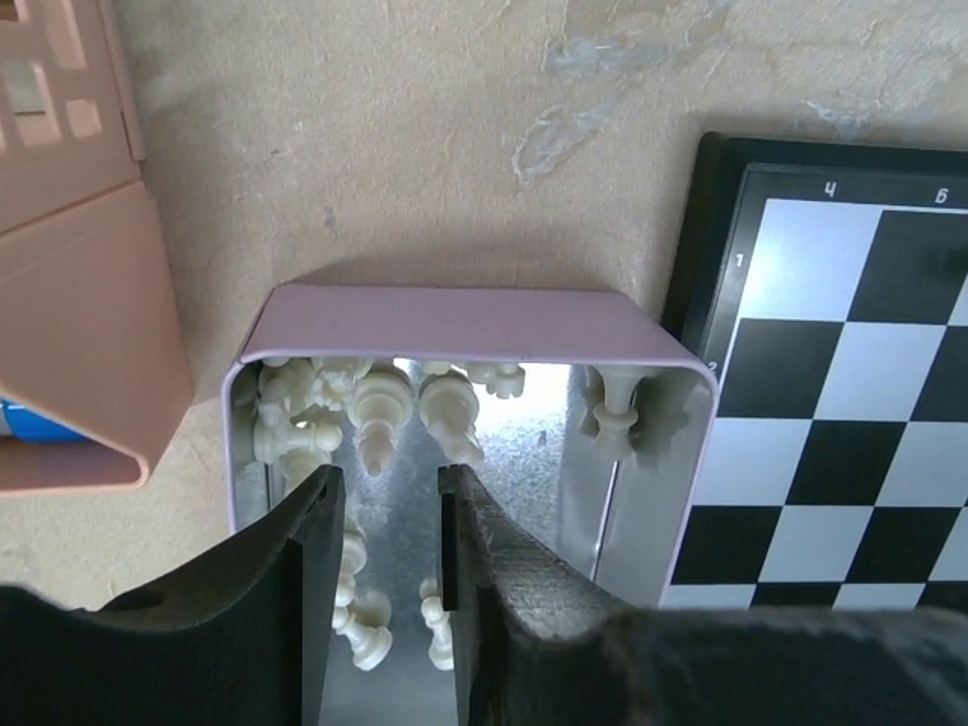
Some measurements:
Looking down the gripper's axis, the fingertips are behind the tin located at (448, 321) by 0.03 metres.
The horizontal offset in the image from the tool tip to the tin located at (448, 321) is 0.01 metres to the right.
